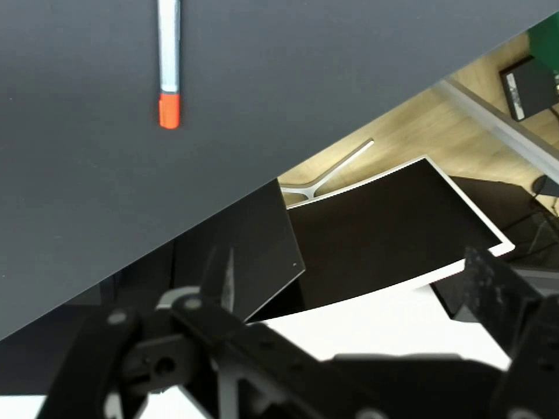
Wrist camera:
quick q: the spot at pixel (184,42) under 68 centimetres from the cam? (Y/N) Y
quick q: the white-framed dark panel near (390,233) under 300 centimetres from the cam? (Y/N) Y
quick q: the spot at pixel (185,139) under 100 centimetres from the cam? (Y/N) Y
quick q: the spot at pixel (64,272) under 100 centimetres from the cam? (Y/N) Y
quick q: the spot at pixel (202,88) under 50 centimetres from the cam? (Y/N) Y
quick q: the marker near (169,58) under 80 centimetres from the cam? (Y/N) Y
